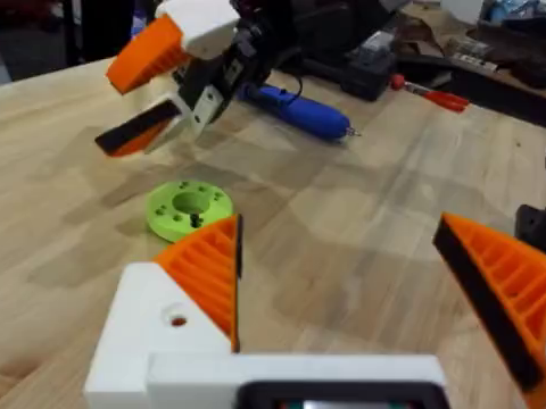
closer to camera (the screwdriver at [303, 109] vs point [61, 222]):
Point [61, 222]
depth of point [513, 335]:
9.8 cm
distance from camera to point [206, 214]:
40.6 cm
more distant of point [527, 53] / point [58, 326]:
Point [527, 53]
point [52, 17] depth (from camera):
268.4 cm
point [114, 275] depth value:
34.8 cm
